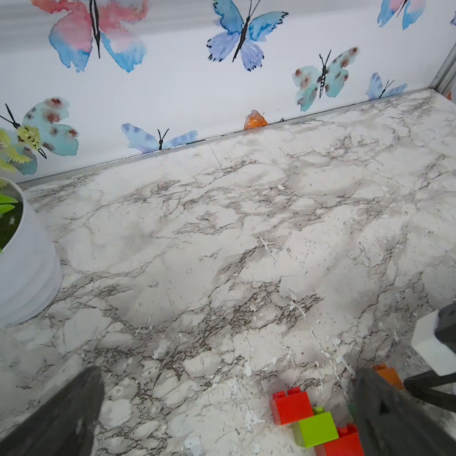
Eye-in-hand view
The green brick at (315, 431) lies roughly 20 centimeters from the fingertips.
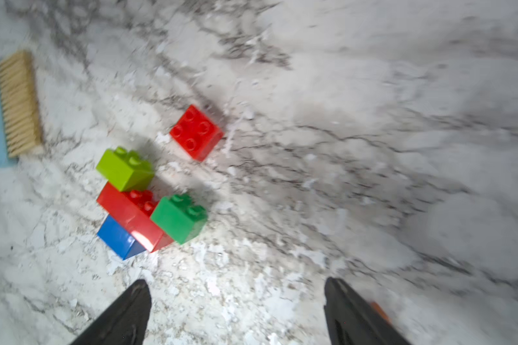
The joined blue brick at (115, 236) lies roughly 12 centimeters from the fingertips.
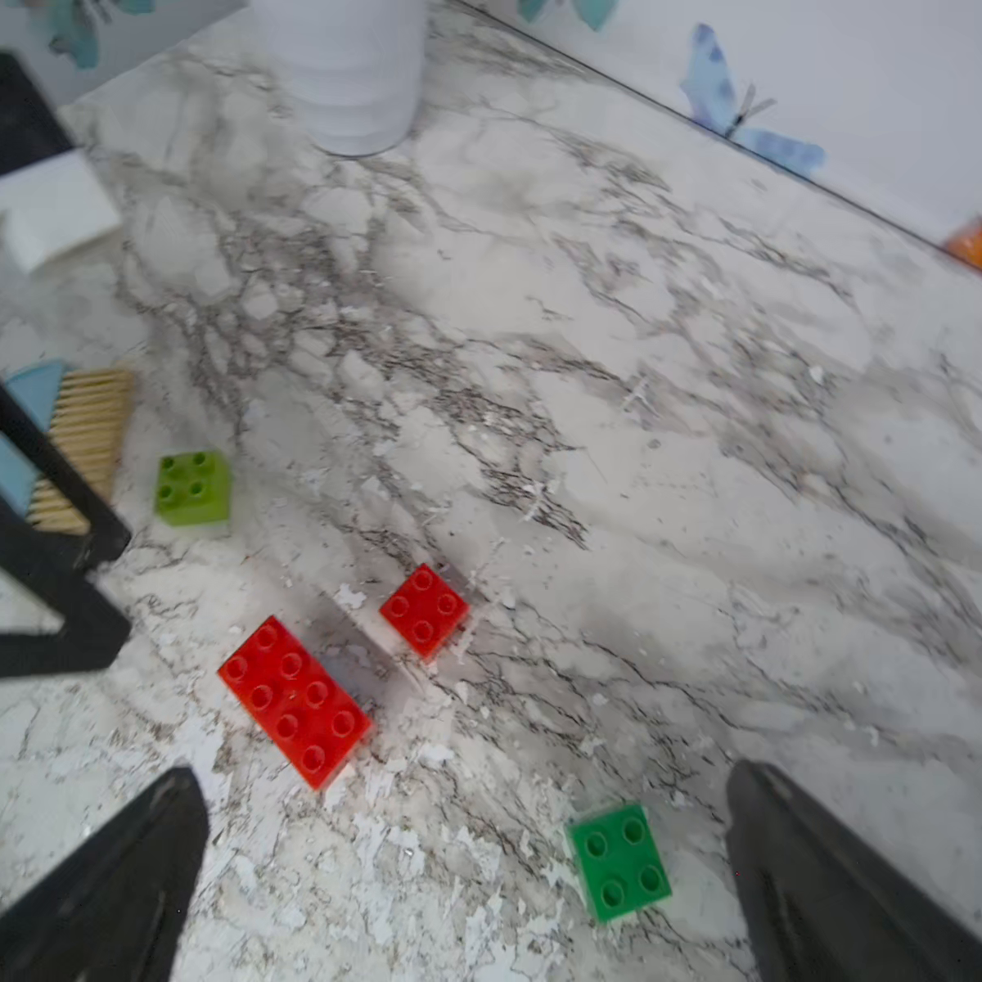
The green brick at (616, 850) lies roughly 16 centimeters from the fingertips.
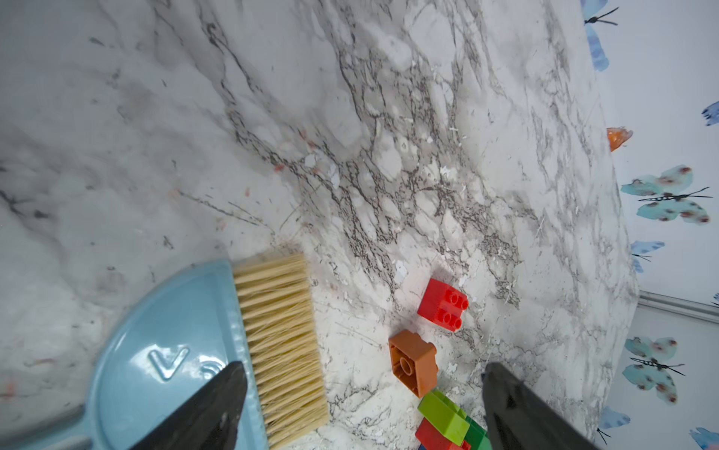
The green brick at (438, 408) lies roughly 17 centimeters from the fingertips.
